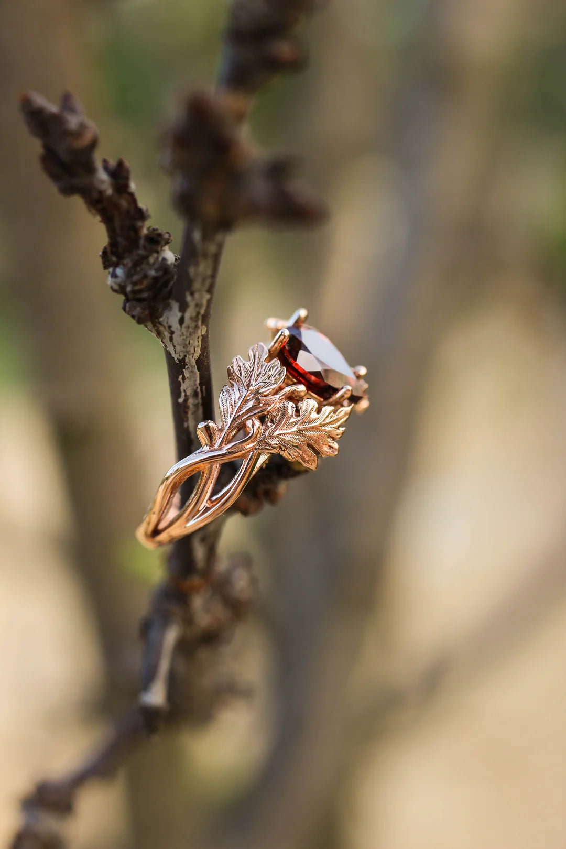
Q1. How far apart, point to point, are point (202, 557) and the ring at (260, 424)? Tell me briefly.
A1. My estimate is 1.9 cm.

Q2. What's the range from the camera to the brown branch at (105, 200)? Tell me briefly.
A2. It's 6.8 cm away.

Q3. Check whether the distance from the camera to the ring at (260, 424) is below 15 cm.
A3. Yep

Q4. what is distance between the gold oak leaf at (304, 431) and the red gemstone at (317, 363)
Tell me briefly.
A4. approx 0.7 cm

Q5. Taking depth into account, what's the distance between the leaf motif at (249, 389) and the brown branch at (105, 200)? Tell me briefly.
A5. Roughly 2.0 cm.

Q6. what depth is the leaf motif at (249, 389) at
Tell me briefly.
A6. It's 8.0 cm away.

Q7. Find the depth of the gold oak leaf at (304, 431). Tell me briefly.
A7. Estimated at 8.0 cm.

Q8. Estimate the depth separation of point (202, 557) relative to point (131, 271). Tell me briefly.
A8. 2.2 cm more distance.

